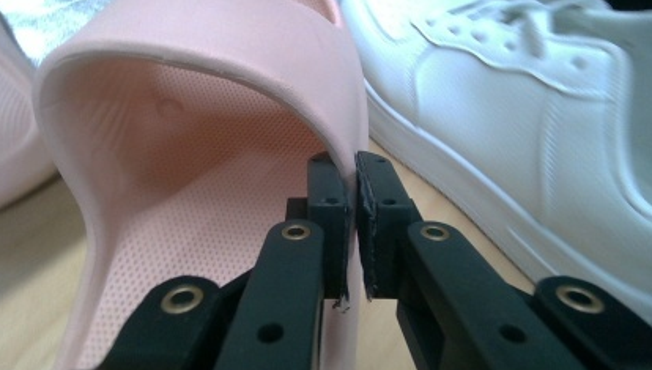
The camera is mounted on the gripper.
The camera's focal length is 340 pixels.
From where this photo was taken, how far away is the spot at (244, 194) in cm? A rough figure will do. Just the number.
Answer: 17
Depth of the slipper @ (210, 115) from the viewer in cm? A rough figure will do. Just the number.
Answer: 17
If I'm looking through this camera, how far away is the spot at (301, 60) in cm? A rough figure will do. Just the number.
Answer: 10
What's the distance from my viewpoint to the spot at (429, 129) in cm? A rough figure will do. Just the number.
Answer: 20
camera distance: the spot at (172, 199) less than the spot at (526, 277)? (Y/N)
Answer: Y.
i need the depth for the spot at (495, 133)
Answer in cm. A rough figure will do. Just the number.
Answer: 17
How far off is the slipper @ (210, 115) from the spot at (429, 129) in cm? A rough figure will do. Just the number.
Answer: 12
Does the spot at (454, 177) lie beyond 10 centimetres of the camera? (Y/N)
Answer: Y.
